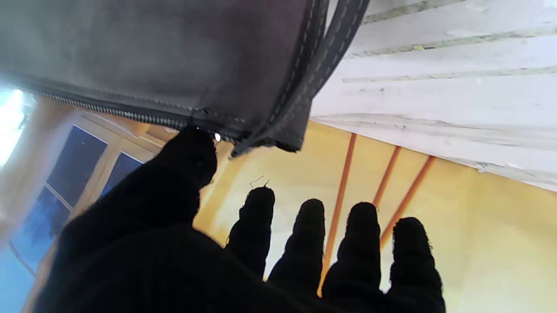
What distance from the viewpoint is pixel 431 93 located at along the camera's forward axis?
0.920 feet

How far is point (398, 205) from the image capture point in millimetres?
431

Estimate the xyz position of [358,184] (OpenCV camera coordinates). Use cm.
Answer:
(16.0, 4.9, 46.7)

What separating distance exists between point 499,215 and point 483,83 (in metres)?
0.28

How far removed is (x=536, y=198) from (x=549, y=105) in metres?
0.26

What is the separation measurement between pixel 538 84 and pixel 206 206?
0.55 metres

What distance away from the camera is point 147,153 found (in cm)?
65.5

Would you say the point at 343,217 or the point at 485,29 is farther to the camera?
the point at 343,217

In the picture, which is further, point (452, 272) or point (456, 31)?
point (452, 272)

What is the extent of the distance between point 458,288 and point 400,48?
37.1cm

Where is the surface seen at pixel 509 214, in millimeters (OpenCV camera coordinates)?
(378, 90, 380)

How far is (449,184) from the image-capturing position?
16.70 inches

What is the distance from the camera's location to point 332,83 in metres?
0.35

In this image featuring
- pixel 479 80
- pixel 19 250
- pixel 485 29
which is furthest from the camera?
pixel 19 250

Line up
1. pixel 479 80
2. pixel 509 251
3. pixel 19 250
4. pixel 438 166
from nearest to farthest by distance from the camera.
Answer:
pixel 479 80 < pixel 509 251 < pixel 438 166 < pixel 19 250

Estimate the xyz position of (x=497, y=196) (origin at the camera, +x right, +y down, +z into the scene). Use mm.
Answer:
(371, 63, 395)

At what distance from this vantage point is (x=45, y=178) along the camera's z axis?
780 mm

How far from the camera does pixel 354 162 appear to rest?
0.49m

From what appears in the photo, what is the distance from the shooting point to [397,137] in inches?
17.51

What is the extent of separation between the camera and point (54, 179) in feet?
2.51

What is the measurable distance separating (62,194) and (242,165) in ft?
2.02

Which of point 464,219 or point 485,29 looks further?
point 464,219

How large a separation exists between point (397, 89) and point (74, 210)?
871mm
